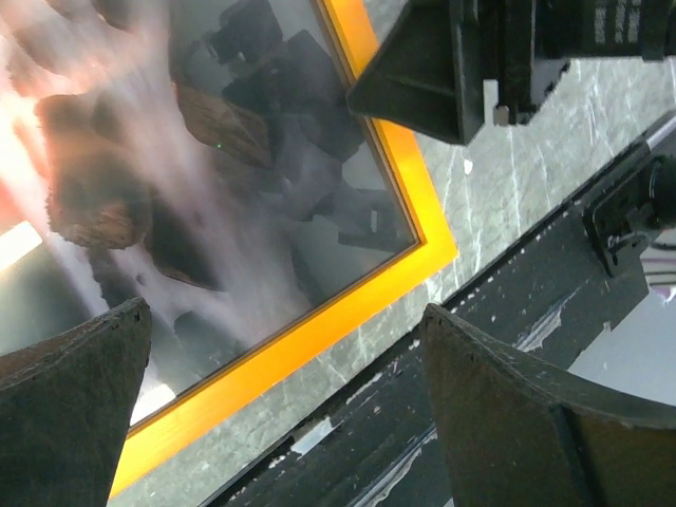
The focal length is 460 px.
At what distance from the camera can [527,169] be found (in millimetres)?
371

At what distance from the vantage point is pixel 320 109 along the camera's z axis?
272 millimetres

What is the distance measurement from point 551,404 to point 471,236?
0.279 m

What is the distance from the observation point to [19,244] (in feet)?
0.637

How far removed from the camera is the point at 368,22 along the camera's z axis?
0.276 m

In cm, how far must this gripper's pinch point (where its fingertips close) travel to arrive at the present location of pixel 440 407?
5.6

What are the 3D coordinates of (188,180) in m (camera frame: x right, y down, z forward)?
(-0.078, -0.038, 0.232)

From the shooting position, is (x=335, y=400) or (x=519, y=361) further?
(x=335, y=400)

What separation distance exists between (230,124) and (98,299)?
11.3cm

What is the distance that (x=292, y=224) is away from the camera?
0.864 ft

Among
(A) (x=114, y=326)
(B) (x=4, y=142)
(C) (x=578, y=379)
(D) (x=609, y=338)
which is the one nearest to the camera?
(C) (x=578, y=379)

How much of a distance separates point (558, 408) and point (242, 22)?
24.6 cm

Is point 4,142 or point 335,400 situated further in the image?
point 335,400

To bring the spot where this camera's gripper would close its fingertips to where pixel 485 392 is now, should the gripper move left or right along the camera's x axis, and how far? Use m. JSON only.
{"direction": "right", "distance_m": 0.048}

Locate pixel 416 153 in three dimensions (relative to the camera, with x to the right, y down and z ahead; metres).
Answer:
(0.050, -0.065, 0.300)

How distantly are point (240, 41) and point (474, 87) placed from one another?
129 millimetres

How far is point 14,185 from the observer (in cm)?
19.3

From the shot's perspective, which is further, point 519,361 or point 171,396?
point 171,396

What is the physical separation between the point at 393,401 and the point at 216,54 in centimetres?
24.2

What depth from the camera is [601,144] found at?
41.7 centimetres

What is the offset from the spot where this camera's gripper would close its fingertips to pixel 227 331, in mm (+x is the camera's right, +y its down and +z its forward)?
(-43, 24, 96)

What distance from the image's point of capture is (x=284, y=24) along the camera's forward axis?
26.3 centimetres

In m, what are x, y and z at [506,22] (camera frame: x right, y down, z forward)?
(0.063, -0.087, 0.176)

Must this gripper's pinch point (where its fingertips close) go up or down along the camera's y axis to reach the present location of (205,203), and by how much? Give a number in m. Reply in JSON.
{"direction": "up", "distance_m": 0.045}

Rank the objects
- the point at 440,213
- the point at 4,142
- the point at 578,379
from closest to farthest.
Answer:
1. the point at 578,379
2. the point at 4,142
3. the point at 440,213

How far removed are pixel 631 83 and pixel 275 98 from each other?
359 mm

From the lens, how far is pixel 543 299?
38.2 cm
